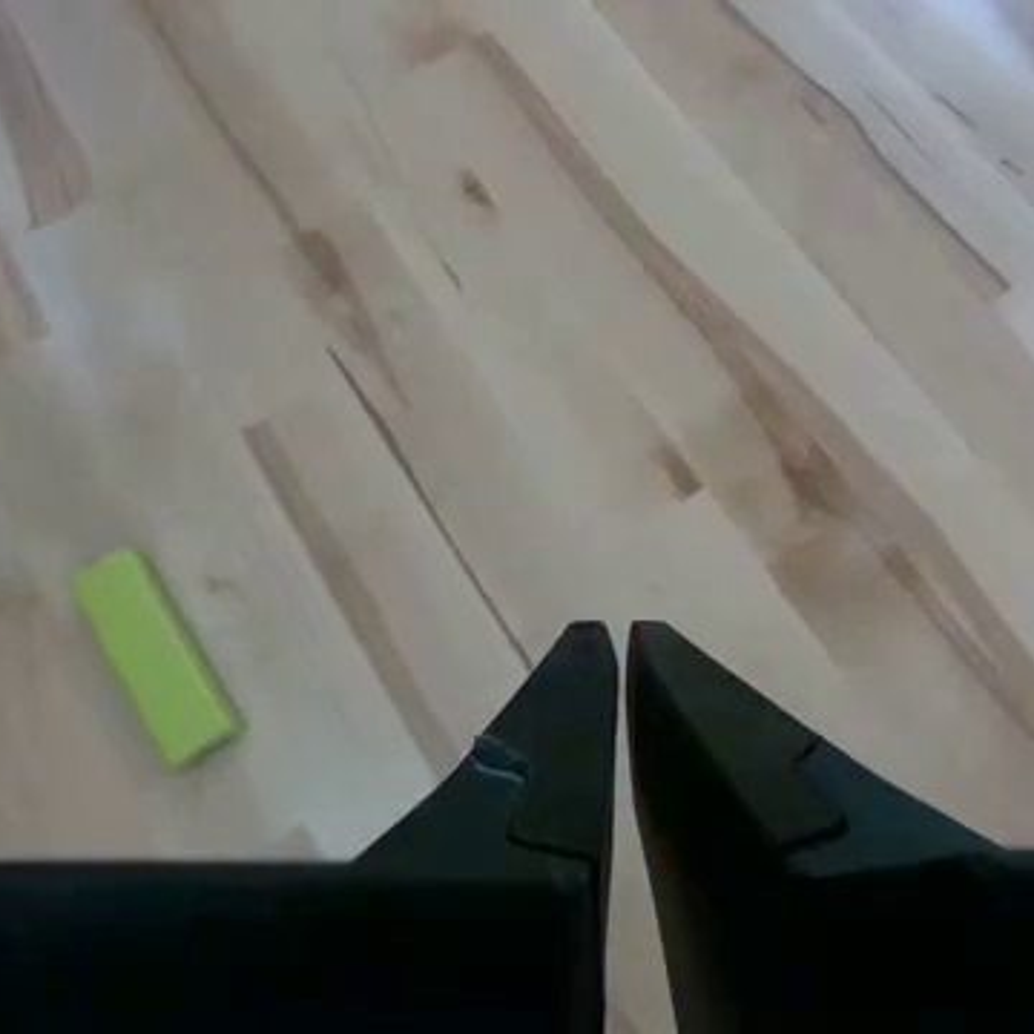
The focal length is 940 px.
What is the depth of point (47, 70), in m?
0.407
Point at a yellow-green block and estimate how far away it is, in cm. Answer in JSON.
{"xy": [153, 650], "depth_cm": 30.9}
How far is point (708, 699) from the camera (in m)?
0.084
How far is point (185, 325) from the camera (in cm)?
36.3
